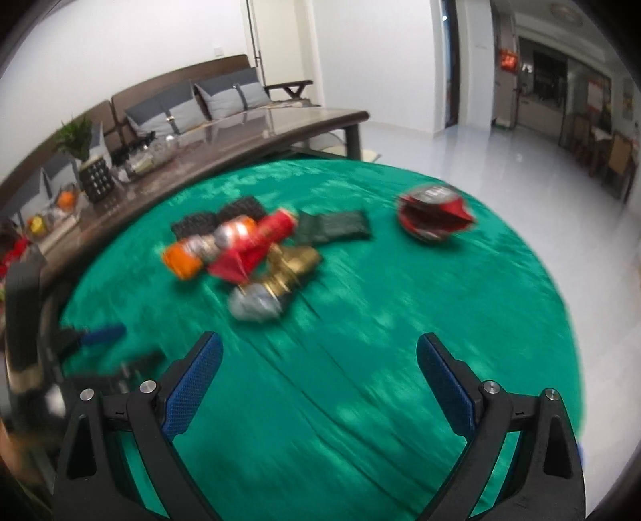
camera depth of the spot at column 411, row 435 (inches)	4.7
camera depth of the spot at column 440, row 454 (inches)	4.1
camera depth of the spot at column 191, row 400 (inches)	2.9
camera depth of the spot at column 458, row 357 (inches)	6.1
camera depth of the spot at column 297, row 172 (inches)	16.9
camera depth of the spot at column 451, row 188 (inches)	8.8
